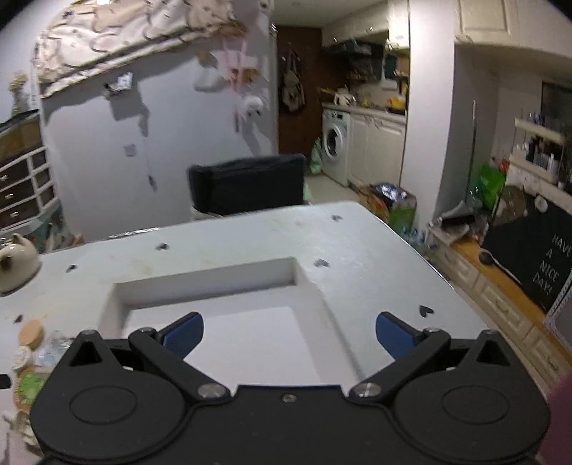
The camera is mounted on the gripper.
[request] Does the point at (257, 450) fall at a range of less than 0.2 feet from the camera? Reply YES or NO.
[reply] YES
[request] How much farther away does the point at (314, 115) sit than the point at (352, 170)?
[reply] 1.4 feet
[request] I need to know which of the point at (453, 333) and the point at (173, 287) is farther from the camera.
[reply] The point at (173, 287)
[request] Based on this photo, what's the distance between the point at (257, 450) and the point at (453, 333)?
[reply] 1.3 feet
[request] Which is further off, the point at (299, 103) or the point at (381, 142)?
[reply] The point at (299, 103)
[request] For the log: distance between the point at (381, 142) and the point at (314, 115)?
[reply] 4.5 feet
